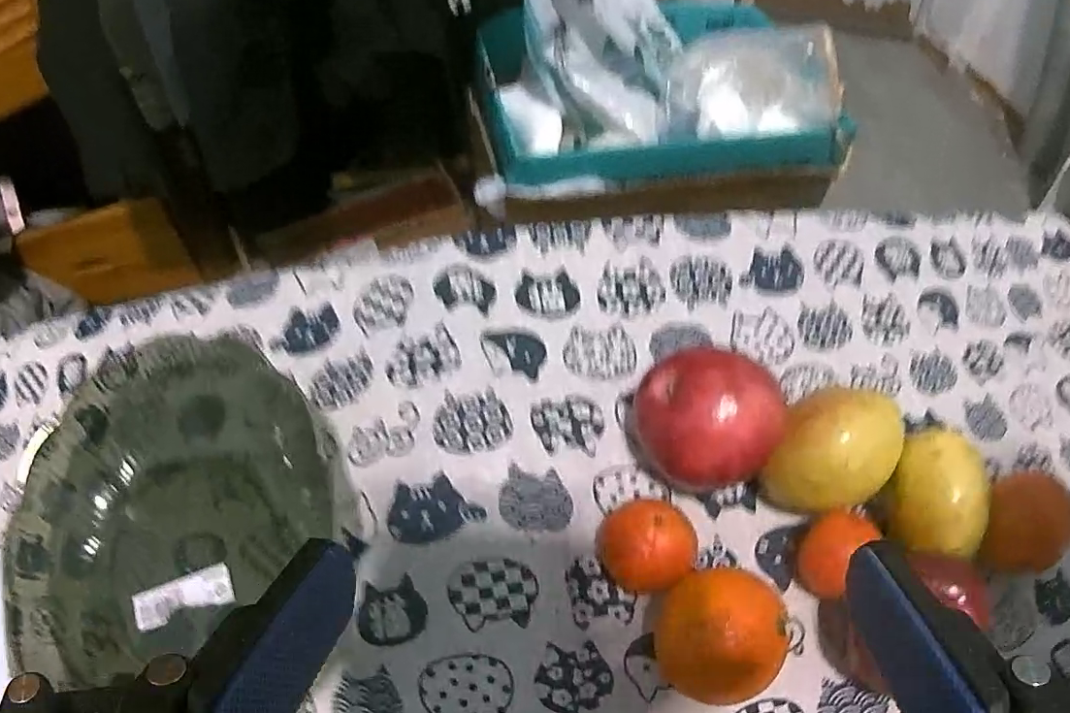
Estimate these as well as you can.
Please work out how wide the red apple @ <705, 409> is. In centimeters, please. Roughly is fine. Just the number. 7
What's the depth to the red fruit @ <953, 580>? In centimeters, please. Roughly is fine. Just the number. 22
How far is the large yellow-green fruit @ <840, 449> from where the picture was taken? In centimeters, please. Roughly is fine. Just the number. 26
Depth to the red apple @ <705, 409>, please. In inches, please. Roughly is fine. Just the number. 10
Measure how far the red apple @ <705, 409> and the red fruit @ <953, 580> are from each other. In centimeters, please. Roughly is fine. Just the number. 14
